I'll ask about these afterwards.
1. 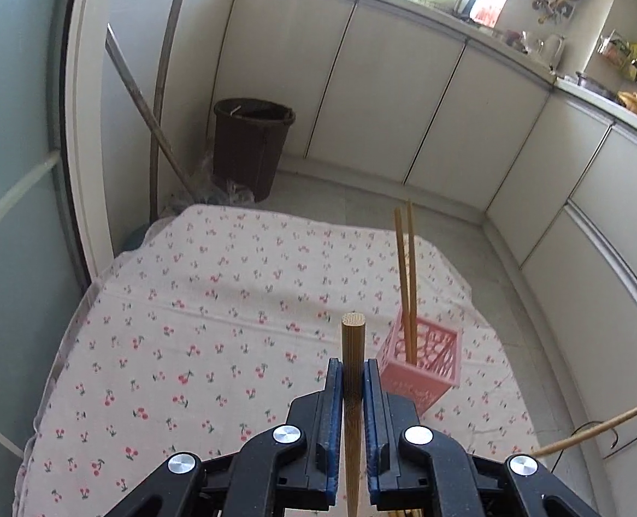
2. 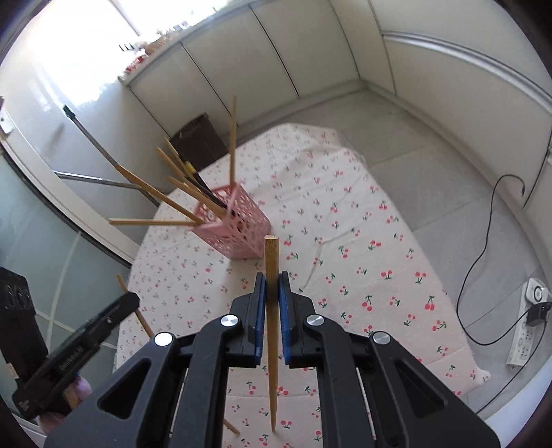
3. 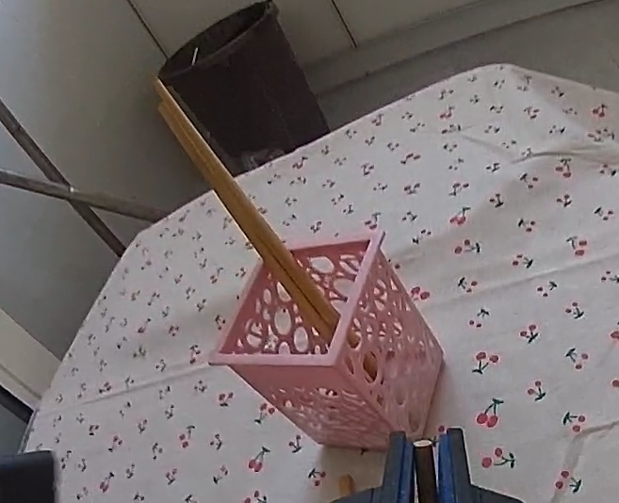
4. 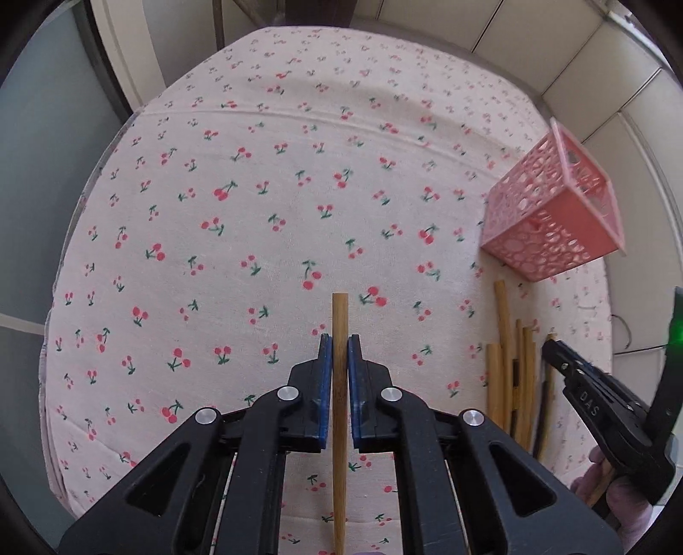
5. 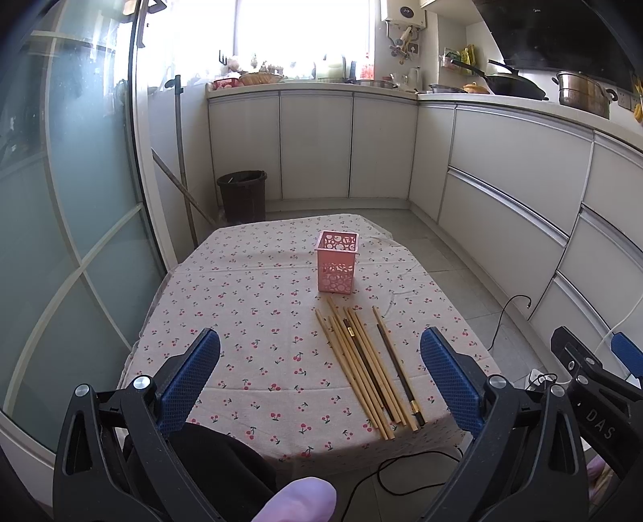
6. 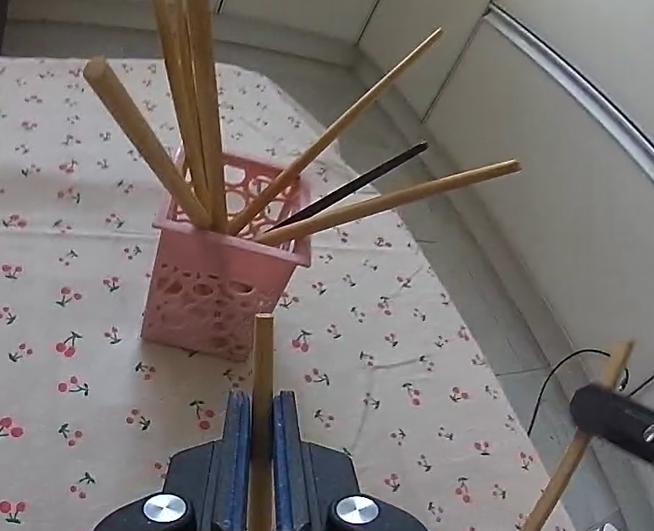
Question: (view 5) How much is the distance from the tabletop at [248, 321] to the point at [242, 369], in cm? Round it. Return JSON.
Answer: {"answer_cm": 10}

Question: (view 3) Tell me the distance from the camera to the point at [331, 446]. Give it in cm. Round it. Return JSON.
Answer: {"answer_cm": 33}

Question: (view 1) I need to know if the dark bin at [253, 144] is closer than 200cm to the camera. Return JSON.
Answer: {"answer": true}

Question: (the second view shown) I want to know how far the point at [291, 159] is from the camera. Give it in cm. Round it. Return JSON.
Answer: {"answer_cm": 42}

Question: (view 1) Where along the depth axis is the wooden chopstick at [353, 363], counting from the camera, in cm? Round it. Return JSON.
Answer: {"answer_cm": 11}

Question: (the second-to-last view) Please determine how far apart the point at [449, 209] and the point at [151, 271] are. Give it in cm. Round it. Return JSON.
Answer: {"answer_cm": 123}

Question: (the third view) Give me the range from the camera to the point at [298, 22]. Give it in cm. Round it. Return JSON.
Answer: {"answer_cm": 120}

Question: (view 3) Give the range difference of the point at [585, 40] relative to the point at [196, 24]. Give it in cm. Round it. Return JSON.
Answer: {"answer_cm": -22}

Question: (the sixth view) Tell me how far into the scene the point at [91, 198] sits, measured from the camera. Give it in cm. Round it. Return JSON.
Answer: {"answer_cm": 35}

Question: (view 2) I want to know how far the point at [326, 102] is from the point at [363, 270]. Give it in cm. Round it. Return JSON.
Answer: {"answer_cm": 118}

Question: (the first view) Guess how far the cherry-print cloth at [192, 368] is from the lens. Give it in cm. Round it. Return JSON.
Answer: {"answer_cm": 34}

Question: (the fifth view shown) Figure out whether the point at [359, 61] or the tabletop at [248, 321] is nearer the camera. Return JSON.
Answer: {"answer": "tabletop at [248, 321]"}

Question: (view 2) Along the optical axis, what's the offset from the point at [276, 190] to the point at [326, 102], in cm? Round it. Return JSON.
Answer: {"answer_cm": 69}

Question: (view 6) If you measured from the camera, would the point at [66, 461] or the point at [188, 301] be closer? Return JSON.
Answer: {"answer": "point at [66, 461]"}

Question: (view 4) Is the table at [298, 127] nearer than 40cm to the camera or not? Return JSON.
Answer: {"answer": true}

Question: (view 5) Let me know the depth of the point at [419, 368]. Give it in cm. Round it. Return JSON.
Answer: {"answer_cm": 34}

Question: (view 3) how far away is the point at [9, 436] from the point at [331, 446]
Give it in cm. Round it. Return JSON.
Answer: {"answer_cm": 42}

